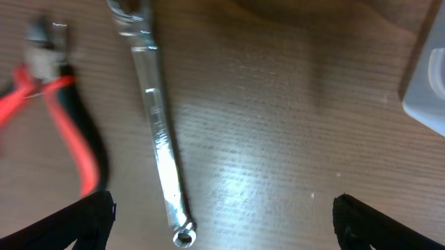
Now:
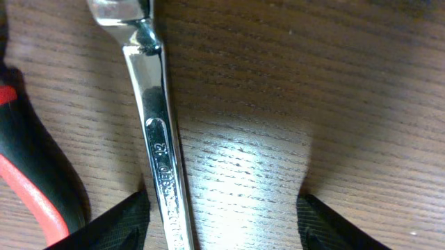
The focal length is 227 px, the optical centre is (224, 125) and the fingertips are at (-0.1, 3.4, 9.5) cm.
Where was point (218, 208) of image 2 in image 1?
[196, 158]
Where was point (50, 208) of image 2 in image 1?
[86, 158]
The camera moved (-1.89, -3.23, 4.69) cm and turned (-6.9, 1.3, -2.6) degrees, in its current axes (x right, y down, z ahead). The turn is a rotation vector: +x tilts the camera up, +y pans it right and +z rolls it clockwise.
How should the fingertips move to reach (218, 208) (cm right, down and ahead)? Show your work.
Match in image 1: (196, 158)
Lens distortion: small
Without the rotation = (196, 158) rotated by (6.9, -1.3, 2.6) degrees = (190, 129)
Disparity in y = 129 - 208 = -79 px
Pixels from centre = 129 - 125 = 4 px
Depth = (focal length · move down - pixels from centre · move ahead) / disparity = (227 · (-3.23) - 4 · 4.69) / (-79) = (-733.21 - 18.76) / (-79) = -751.97 / (-79) = 9.5 cm
Right of the camera = (x - centre x) · depth / focal length = (218 - 224) · 9.5 / 227 = -0.3 cm
Down from the camera = (y - centre y) · depth / focal length = (208 - 125) · 9.5 / 227 = 3.5 cm
Offset = (right, down, depth) - fingertips = (-0.3, 3.5, 9.5) - (-0.1, 3.4, 9.5) = (-0.2, 0.1, 0.0) cm
If I closed now, would that point be between the fingertips? yes
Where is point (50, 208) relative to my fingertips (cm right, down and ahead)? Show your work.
Match in image 1: (86, 158)
Lens distortion: small
Without the rotation = (86, 158) rotated by (6.9, -1.3, 2.6) degrees = (79, 124)
Disparity in y = 124 - 208 = -84 px
Pixels from centre = 124 - 125 = -1 px
Depth = (focal length · move down - pixels from centre · move ahead) / disparity = (227 · (-3.23) - (-1) · 4.69) / (-84) = (-733.21 - (-4.69)) / (-84) = -728.52 / (-84) = 8.7 cm
Right of the camera = (x - centre x) · depth / focal length = (50 - 224) · 8.7 / 227 = -6.7 cm
Down from the camera = (y - centre y) · depth / focal length = (208 - 125) · 8.7 / 227 = 3.2 cm
Offset = (right, down, depth) - fingertips = (-6.7, 3.2, 8.7) - (-0.1, 3.4, 9.5) = (-6.6, -0.2, -0.8) cm
If I closed now, would that point be between the fingertips? no
